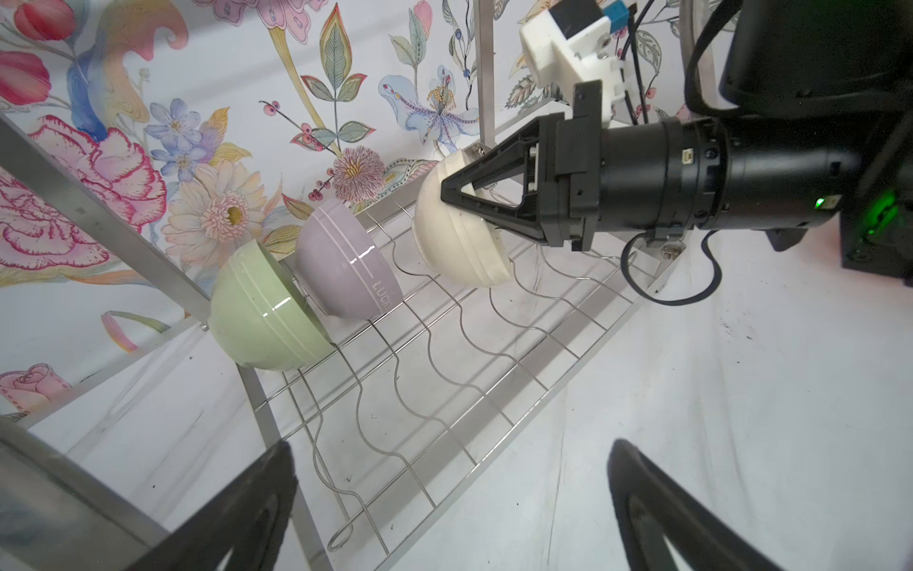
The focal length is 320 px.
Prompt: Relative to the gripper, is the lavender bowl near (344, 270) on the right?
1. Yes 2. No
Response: 2.

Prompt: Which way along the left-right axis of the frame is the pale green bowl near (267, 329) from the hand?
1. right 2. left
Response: 2.

